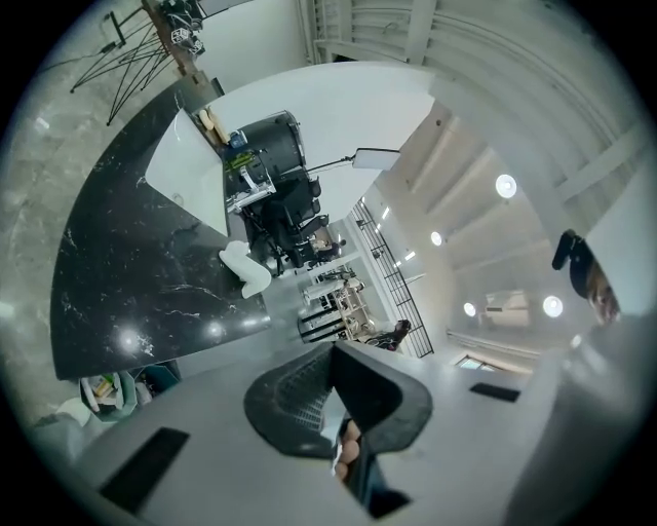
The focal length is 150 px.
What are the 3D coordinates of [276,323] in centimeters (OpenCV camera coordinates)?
(-67.8, 73.3, 182.7)

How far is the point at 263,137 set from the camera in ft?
3.903

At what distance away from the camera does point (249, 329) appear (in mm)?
373

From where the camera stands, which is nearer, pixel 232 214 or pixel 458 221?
pixel 232 214

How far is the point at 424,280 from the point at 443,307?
1621 mm

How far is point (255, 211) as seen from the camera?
2.076 metres

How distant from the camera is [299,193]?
1919 mm

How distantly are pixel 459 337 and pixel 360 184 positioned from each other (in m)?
7.678

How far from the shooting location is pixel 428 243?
21.445 feet

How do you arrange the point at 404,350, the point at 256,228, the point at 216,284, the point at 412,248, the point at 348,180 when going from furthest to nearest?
the point at 412,248 → the point at 404,350 → the point at 348,180 → the point at 256,228 → the point at 216,284

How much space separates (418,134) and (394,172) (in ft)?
7.869

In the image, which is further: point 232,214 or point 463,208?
point 463,208

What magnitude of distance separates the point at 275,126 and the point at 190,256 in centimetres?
163.0

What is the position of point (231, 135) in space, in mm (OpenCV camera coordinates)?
(-558, -733, 631)

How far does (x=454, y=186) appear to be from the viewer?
4.582m

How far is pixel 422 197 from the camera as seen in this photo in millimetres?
6383

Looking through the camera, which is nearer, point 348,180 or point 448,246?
point 348,180

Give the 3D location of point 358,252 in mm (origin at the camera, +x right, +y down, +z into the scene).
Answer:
(1224, -552, 6640)

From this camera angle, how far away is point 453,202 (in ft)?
16.426

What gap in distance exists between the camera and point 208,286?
0.287 metres

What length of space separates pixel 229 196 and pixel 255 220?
1.802 metres

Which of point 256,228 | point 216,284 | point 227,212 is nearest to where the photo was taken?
point 216,284

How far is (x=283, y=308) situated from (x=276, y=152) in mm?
2077
